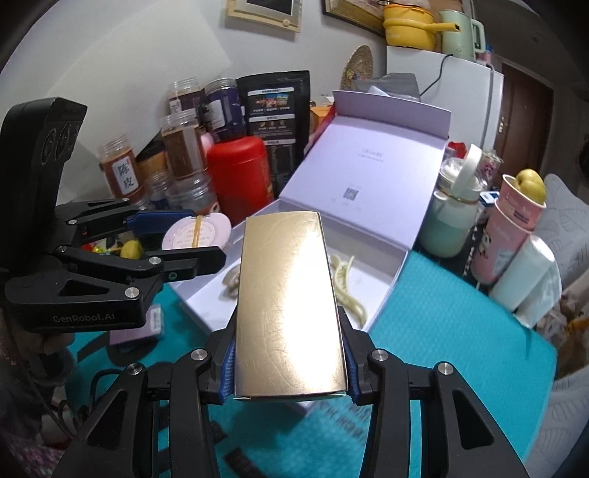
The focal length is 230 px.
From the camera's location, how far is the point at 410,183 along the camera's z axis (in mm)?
285

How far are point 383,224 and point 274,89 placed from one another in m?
0.31

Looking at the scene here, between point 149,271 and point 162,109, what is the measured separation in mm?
378

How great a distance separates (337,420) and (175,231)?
22.8cm

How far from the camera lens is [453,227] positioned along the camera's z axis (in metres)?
0.28

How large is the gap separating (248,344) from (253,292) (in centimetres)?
2.4

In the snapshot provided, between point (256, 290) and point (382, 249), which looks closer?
point (256, 290)

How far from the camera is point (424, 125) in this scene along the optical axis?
292 millimetres

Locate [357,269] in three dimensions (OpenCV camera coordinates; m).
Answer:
(0.098, 0.026, 0.317)

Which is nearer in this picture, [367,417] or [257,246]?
[257,246]

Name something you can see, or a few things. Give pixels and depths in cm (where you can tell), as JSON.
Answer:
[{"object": "gold rectangular box", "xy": [289, 305], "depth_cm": 9.3}, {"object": "teal mat", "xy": [460, 331], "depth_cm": 22.1}, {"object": "pale yellow hair clip", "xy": [353, 304], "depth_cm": 25.9}, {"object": "lavender box", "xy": [387, 289]}]

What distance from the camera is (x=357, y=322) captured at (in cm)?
25.2

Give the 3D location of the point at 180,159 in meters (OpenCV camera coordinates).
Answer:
(-0.162, -0.136, 0.288)

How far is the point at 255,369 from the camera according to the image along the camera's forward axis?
7.6 cm

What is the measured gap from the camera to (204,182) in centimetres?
32.0

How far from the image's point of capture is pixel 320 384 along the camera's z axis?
0.233 ft

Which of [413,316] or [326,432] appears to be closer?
[326,432]

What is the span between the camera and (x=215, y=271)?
13.9 centimetres
